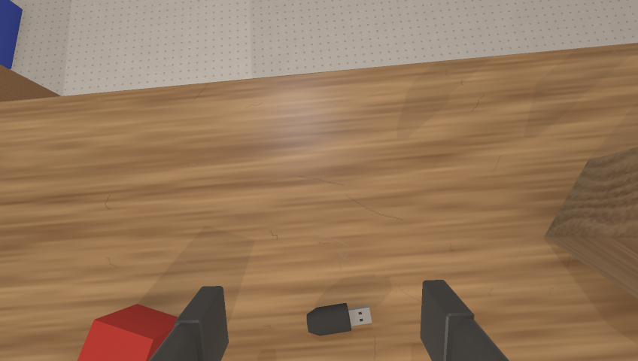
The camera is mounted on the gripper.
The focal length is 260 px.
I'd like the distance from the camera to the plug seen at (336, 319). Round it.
About 0.14 m.
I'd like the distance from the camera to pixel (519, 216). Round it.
About 0.16 m.
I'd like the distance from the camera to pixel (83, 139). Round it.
About 0.18 m.
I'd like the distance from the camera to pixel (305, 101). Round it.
About 0.18 m.
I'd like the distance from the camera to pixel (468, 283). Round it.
About 0.15 m.
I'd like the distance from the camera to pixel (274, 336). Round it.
About 0.15 m.
